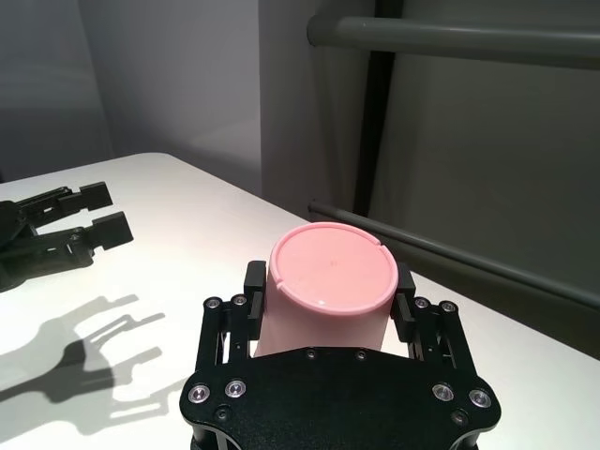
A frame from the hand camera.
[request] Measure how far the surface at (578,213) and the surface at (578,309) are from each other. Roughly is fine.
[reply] 203 millimetres
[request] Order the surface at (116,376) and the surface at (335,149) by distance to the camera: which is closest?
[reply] the surface at (116,376)
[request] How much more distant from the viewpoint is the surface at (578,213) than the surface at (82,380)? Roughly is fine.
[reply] 405 millimetres
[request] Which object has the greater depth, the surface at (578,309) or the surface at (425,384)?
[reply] the surface at (578,309)
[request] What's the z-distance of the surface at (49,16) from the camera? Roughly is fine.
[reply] 745 millimetres
